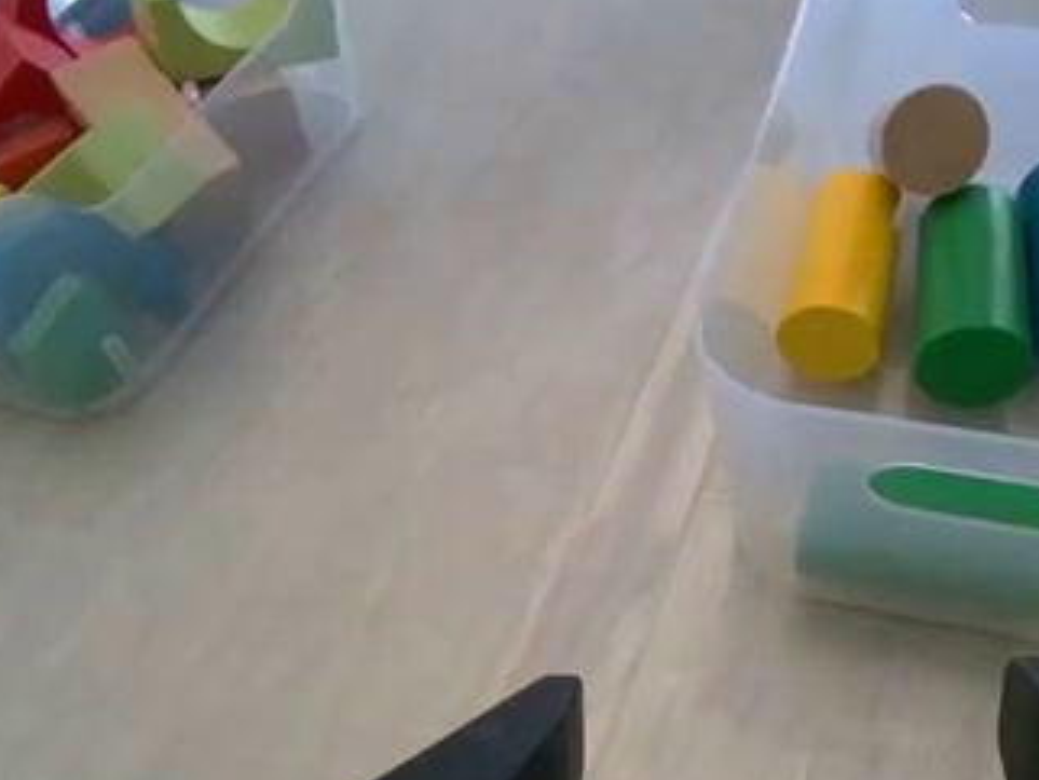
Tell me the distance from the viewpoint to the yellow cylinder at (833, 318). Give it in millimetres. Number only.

285

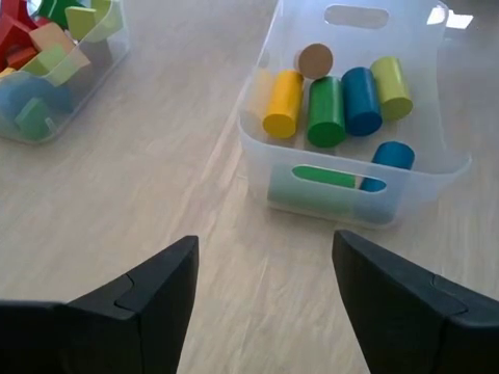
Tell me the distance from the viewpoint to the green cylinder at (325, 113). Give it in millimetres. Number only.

277

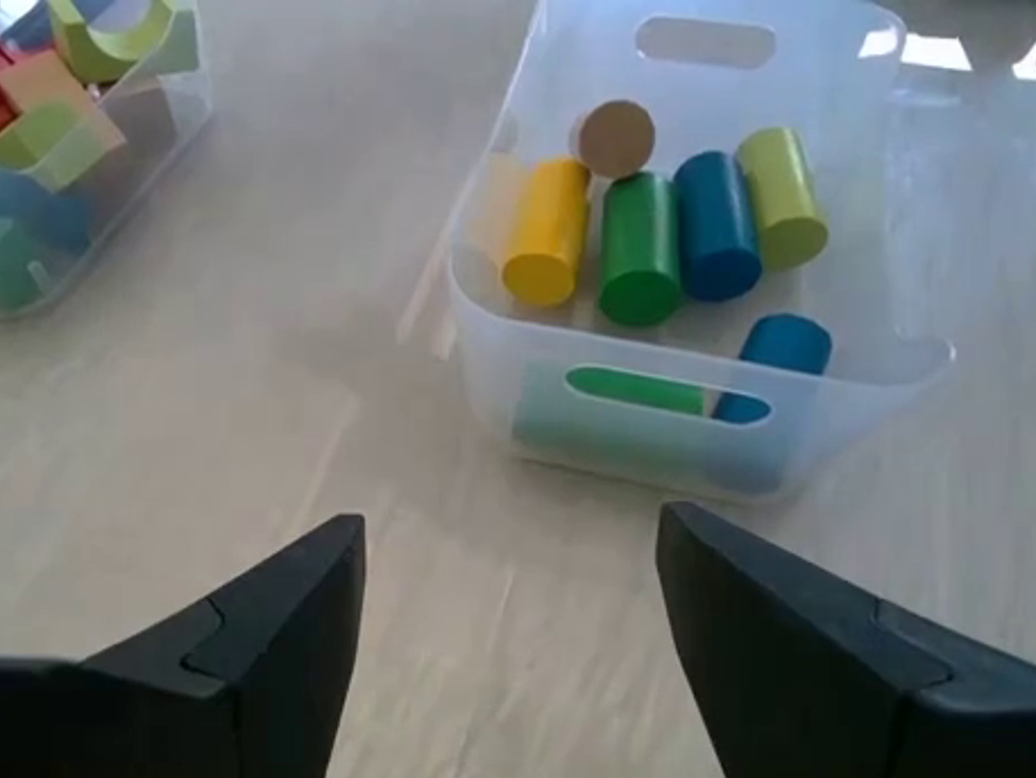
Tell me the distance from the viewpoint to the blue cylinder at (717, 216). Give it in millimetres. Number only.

287

